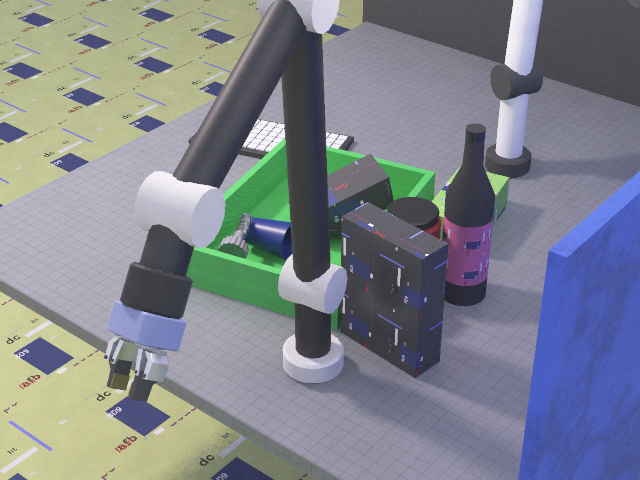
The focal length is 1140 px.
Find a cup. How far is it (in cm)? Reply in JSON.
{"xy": [270, 236], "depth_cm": 190.2}
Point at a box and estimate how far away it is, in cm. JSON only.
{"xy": [357, 189], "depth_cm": 191.8}
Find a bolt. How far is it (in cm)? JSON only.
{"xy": [236, 241], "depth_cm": 183.8}
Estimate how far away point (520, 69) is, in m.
2.051
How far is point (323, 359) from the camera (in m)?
1.664
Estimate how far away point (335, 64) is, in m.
2.584
